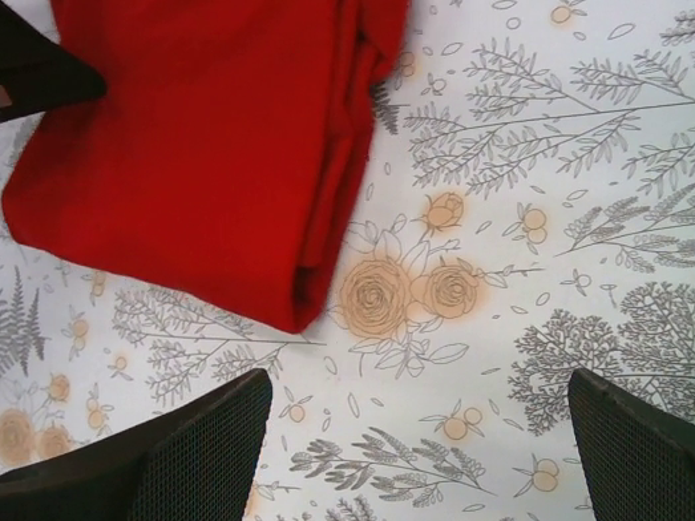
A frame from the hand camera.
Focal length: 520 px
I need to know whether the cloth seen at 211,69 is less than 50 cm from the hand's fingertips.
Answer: yes
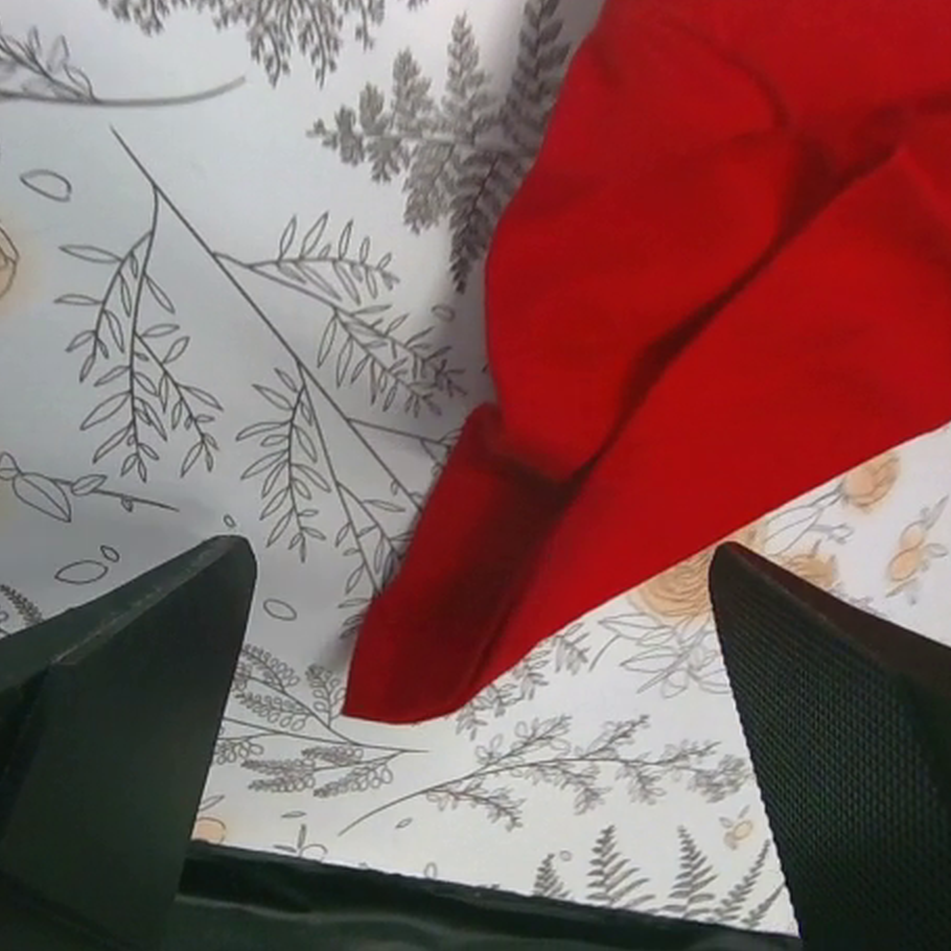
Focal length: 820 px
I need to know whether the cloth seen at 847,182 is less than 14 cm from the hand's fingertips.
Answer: yes
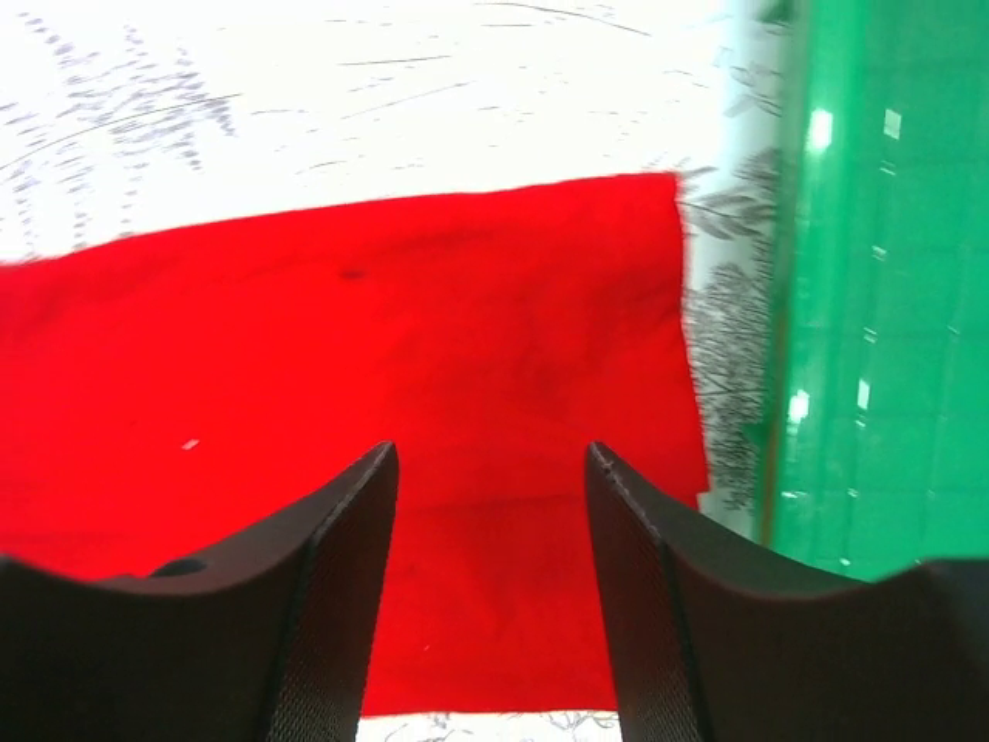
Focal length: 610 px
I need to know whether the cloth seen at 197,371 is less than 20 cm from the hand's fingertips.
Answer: yes
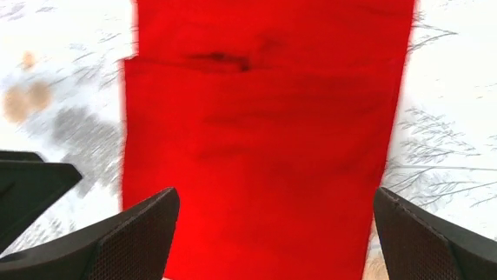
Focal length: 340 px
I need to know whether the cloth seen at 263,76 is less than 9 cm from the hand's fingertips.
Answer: no
